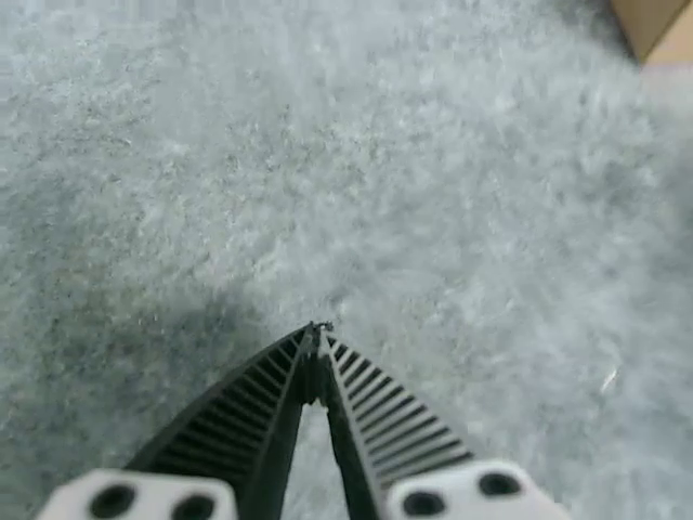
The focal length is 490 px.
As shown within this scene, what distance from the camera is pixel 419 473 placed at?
7.8 cm

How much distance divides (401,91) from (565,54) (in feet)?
0.26

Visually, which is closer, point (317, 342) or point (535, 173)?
point (317, 342)

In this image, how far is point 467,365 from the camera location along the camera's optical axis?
0.17 meters

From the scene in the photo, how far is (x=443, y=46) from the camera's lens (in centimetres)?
22.9

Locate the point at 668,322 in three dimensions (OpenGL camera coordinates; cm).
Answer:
(11.6, -2.3, -17.6)

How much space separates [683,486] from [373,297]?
0.12 meters

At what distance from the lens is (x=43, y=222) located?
200mm

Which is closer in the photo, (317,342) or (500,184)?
(317,342)

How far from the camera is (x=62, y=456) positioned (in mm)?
167

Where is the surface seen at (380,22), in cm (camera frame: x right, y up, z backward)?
(1.6, 11.4, -23.6)

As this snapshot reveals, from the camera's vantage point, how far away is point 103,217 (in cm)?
20.0

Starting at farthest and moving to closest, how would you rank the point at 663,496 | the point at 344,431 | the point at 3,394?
1. the point at 3,394
2. the point at 663,496
3. the point at 344,431

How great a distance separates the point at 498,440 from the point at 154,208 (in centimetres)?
15.8

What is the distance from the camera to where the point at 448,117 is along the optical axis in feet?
0.70

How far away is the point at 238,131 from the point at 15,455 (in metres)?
0.15

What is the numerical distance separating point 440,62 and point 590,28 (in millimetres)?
74

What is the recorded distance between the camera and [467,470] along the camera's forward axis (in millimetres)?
76

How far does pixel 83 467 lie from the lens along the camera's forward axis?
16.5 centimetres

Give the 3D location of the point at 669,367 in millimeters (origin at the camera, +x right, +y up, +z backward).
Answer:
(112, -38, -170)

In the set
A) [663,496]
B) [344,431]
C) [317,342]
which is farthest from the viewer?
[663,496]

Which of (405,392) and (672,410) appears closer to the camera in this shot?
(405,392)

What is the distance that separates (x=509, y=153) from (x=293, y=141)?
0.09 metres
